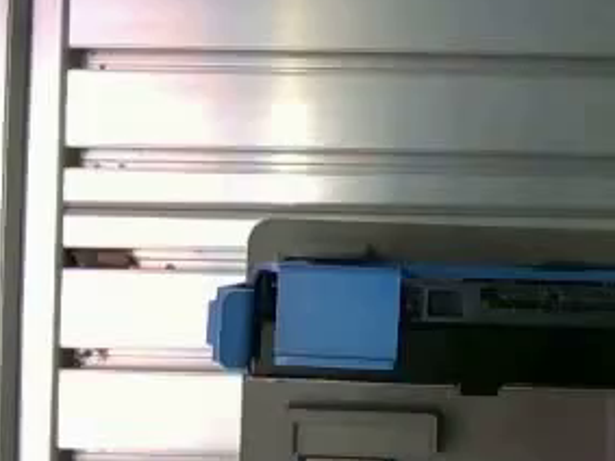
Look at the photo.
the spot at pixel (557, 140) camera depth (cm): 33.7
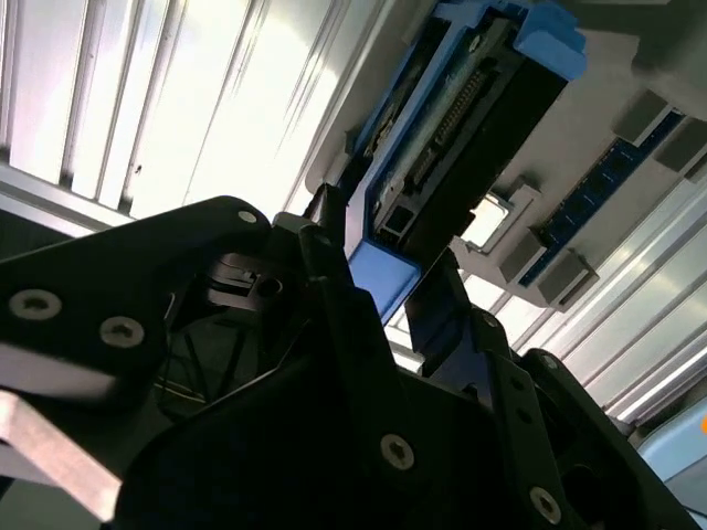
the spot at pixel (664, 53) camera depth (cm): 11.9
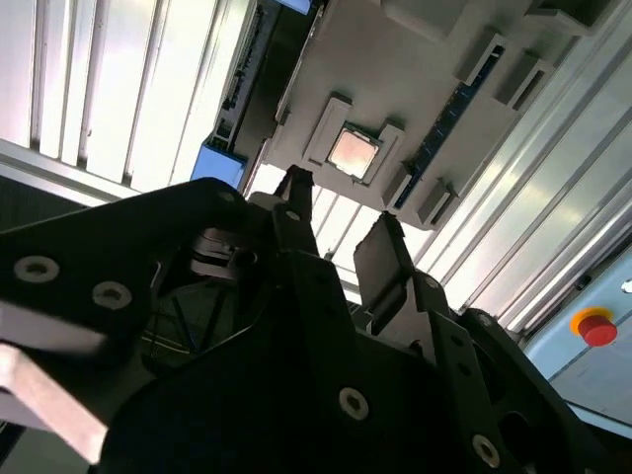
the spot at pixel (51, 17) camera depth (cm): 28.6
